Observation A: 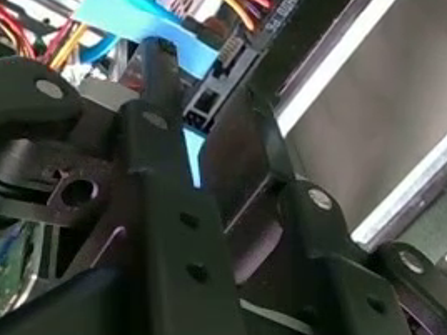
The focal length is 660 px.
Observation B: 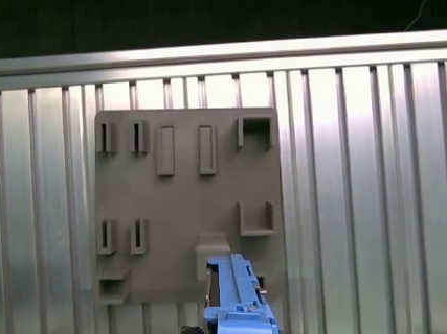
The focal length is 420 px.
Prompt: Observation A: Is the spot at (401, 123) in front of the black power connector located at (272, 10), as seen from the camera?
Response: no

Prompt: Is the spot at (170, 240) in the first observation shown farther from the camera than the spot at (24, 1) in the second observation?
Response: no

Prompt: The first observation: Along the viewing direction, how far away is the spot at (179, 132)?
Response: 4.7 inches

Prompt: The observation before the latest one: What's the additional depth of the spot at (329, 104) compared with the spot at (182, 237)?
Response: 9.1 inches

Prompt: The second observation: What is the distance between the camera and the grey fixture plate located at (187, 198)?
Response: 18.1 inches

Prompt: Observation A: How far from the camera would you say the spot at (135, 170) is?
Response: 4.0 inches

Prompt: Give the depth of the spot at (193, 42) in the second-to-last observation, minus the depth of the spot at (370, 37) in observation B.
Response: -11.6 inches

